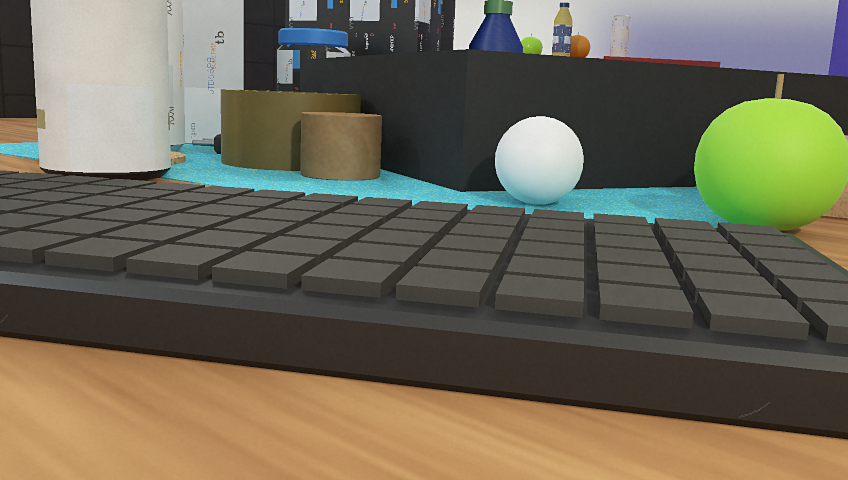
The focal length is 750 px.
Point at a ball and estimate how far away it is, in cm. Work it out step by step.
Pixel: (539, 160)
Edge pixels: (507, 191), (569, 129)
Size in pixels = √((569 - 507)² + (191 - 129)²) = 88 px
Real size ≈ 4.1 cm
Distance from the camera = focal length · real size / size in pixels = 750 · 4.1 / 88 = 34.9 cm
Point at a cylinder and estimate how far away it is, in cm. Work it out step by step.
Pixel: (340, 146)
Edge pixels: (301, 145), (380, 147)
Size in pixels = √((380 - 301)² + (147 - 145)²) = 79 px
Real size ≈ 4.6 cm
Distance from the camera = focal length · real size / size in pixels = 750 · 4.6 / 79 = 43.7 cm
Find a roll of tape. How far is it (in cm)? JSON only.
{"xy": [271, 125], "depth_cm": 46.6}
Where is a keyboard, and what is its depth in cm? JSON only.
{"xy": [439, 300], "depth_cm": 14.2}
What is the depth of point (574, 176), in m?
0.356
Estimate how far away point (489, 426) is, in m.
0.123
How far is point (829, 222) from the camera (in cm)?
36.0
